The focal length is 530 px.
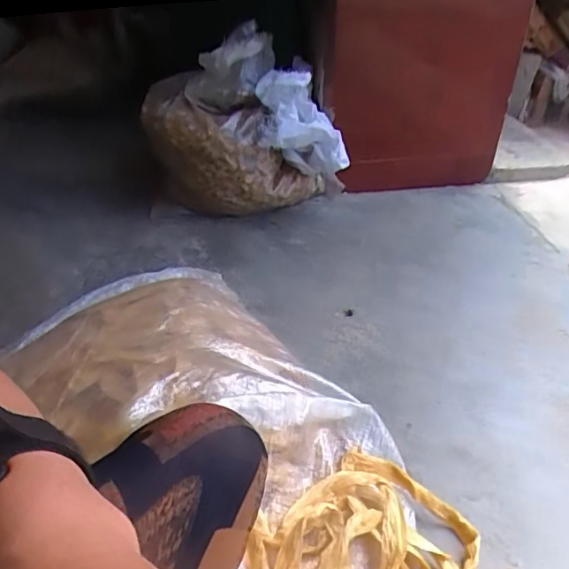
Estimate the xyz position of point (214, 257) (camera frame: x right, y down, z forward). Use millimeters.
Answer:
(-167, -64, 1258)

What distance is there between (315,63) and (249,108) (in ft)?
0.63

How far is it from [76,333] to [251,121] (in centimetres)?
72.7

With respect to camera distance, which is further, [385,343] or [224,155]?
[224,155]

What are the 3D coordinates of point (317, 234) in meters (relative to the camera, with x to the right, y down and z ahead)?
(0.085, -0.128, 1.354)

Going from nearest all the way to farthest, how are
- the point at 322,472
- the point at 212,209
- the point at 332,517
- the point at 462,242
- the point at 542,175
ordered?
the point at 332,517 → the point at 322,472 → the point at 462,242 → the point at 212,209 → the point at 542,175

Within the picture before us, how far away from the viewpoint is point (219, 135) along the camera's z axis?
4.122ft

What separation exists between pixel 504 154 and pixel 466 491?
4.300 ft

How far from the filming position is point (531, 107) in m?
2.21

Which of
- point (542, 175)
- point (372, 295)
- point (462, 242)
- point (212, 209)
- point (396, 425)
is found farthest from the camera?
point (542, 175)

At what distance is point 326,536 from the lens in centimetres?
63.7

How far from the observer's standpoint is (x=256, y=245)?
4.335ft

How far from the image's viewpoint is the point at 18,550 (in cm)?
18.4

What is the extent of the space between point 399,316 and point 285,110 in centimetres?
59.6

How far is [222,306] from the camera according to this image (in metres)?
0.93

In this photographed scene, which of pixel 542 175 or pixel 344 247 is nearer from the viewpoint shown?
pixel 344 247

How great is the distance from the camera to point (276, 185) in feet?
4.66

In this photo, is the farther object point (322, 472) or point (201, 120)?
point (201, 120)

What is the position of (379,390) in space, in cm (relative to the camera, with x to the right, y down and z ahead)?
(16.8, 18.8, 93.3)

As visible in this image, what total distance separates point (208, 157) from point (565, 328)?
882mm

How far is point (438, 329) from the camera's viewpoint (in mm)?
1056

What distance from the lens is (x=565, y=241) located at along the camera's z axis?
1290 millimetres

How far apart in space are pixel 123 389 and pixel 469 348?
0.65 metres
